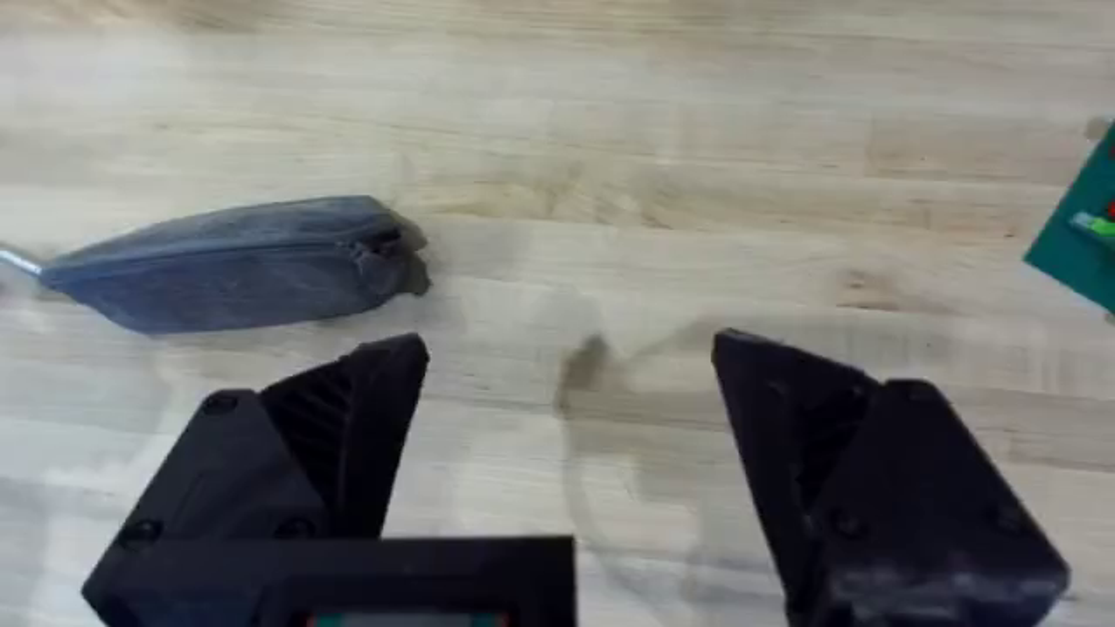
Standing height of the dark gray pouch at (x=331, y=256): 87 millimeters
